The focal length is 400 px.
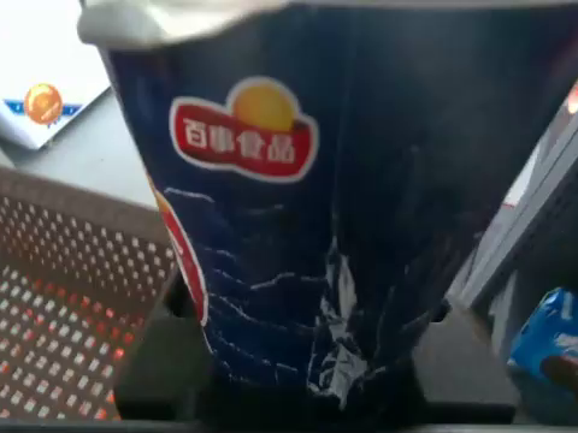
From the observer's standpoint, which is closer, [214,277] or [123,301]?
[214,277]

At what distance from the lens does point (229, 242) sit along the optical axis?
4.8 cm

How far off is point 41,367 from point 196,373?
241 millimetres

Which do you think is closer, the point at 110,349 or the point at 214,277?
the point at 214,277

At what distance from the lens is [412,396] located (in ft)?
0.21

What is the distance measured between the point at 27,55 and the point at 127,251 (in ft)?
4.90

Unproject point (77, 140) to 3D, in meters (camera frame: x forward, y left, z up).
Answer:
(1.553, 0.852, 0.308)

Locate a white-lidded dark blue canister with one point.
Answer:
(357,181)

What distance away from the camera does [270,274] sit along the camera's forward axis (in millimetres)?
49

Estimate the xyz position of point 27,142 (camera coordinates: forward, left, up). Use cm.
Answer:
(142.8, 98.3, 27.8)

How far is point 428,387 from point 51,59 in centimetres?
171.3

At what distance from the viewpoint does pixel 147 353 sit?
0.215 feet

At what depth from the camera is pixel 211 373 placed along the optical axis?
63 mm

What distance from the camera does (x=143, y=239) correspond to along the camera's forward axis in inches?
8.57

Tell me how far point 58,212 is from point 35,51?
1472 millimetres

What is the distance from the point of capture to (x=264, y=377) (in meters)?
0.06

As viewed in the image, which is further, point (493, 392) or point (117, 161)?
point (117, 161)

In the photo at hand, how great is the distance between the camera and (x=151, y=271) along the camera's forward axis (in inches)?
9.06
